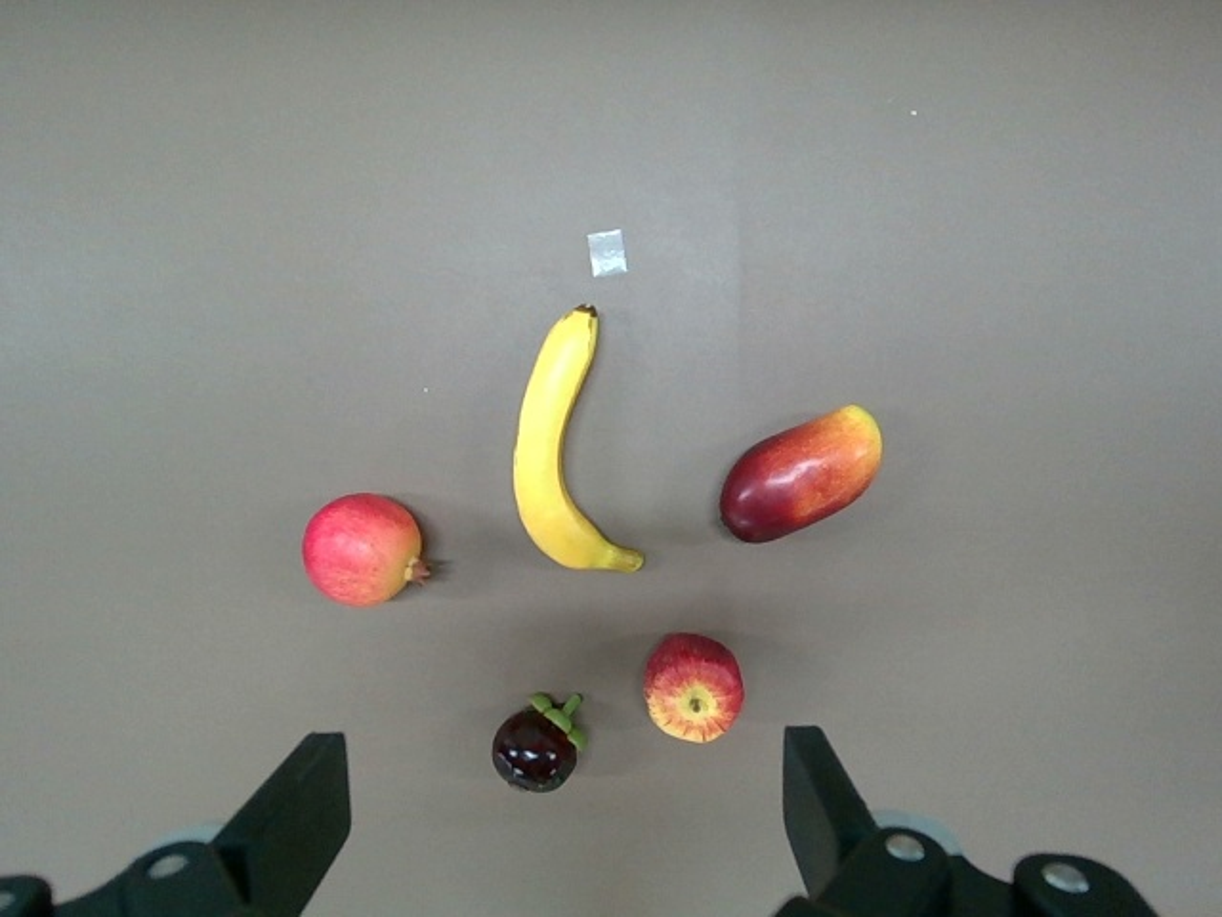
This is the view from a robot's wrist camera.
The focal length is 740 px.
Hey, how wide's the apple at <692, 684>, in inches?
About 2.6 in
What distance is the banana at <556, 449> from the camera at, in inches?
About 20.2 in
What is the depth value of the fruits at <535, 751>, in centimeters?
About 51.7 cm
